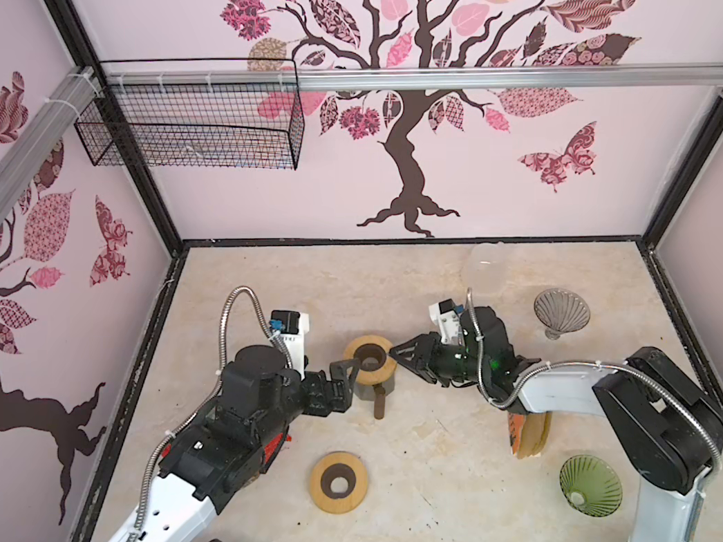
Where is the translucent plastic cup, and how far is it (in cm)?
(487, 266), 115.3 cm
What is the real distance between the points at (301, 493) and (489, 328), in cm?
43.2
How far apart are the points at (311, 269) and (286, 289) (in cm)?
7.8
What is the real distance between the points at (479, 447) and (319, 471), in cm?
28.7
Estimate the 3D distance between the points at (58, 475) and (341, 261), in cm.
68.1
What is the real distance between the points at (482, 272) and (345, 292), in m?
0.320
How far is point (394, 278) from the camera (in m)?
1.159
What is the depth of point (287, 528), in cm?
82.8
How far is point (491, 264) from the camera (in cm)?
115.1
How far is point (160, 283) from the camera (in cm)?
120.7
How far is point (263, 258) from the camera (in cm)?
120.0
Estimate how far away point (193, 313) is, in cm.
110.2
